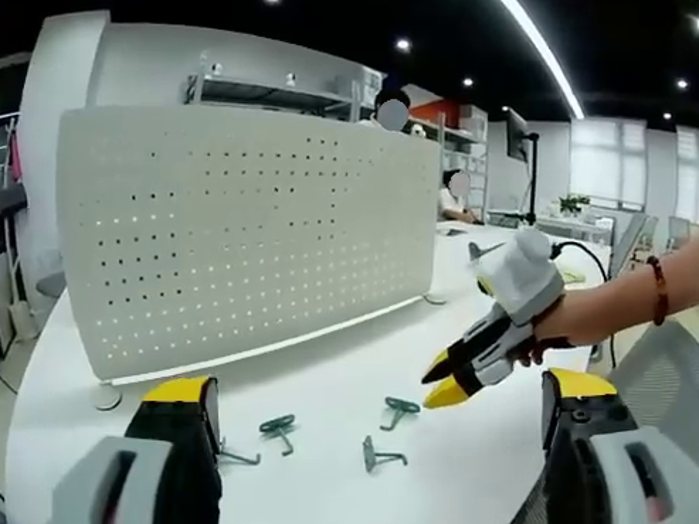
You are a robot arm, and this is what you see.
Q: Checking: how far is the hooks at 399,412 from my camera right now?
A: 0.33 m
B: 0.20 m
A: A
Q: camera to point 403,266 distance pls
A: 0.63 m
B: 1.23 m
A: A
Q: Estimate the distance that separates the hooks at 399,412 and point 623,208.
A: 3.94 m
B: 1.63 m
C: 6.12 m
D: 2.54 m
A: C
